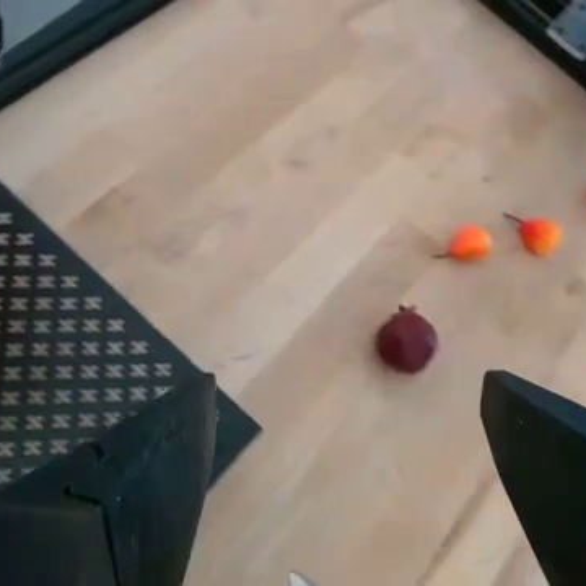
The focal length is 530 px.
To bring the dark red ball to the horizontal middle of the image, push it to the left.
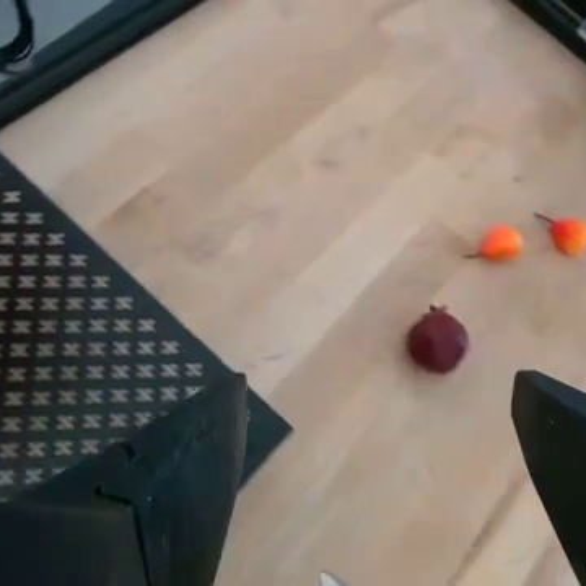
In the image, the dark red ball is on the right.
